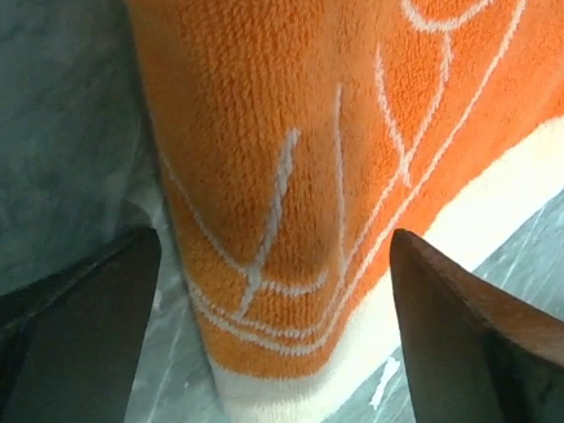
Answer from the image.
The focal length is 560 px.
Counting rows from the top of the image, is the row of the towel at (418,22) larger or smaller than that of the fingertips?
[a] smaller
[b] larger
a
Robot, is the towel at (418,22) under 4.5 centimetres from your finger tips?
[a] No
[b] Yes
a
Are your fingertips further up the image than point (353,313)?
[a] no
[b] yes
b
